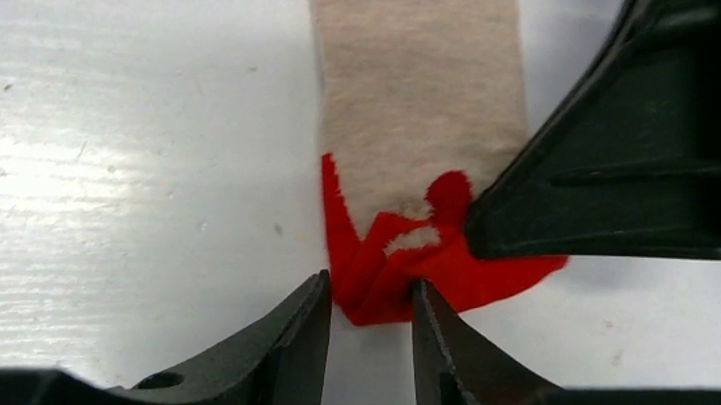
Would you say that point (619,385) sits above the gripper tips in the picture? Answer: No
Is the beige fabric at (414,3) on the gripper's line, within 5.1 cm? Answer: Yes
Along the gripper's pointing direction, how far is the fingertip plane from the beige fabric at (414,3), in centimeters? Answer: 10.2 cm
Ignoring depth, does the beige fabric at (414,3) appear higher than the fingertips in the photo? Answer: Yes
